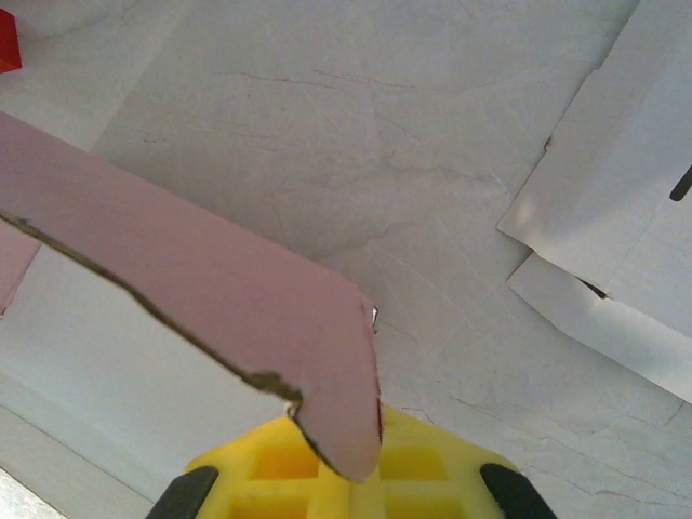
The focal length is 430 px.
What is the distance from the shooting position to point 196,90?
23.3cm

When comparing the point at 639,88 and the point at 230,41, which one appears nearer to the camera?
the point at 639,88

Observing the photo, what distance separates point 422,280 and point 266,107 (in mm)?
122

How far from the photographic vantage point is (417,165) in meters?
0.21

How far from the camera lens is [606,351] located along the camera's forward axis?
0.625ft

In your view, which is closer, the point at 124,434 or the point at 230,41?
the point at 230,41

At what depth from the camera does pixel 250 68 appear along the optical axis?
22.6cm

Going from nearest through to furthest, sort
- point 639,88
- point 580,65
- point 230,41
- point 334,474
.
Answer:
point 334,474 → point 639,88 → point 580,65 → point 230,41

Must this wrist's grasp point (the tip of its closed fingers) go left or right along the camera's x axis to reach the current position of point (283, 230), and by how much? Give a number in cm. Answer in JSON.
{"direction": "left", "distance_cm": 3.2}

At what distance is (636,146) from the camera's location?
169 millimetres

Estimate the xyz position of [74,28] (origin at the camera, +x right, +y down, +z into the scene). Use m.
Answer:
(-0.156, -0.136, 0.246)

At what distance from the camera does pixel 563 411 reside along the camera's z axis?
204 millimetres

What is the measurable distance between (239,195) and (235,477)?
0.19 meters

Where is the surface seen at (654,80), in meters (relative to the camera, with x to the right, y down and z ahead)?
(0.124, -0.071, 0.166)

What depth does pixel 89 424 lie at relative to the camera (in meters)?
0.26

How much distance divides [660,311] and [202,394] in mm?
228

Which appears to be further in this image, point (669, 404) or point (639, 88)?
point (669, 404)

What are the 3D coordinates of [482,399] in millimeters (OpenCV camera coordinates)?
(71, 69, 211)

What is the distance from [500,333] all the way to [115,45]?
0.864 ft

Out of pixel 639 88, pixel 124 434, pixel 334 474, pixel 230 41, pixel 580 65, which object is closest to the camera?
pixel 334 474

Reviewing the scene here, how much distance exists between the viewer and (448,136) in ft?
0.68

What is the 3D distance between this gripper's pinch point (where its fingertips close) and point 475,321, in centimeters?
13.4

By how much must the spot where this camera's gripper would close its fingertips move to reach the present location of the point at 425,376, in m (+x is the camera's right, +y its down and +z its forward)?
(0.042, 0.024, 0.124)

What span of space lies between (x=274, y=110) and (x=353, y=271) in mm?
95

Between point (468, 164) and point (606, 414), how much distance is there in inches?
5.37

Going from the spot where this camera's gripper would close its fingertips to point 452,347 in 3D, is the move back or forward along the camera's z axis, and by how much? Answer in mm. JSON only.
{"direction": "forward", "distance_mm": 120}

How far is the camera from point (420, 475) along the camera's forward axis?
0.07 m
